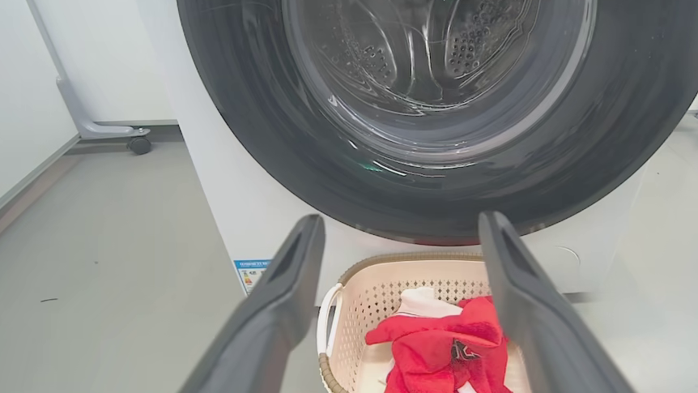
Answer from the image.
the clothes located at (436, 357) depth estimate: 46.4 cm.
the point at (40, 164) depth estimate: 102.1 cm.
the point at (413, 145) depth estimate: 47.0 cm.
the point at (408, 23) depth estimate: 43.6 cm.
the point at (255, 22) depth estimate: 39.2 cm.
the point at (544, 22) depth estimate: 38.5 cm.
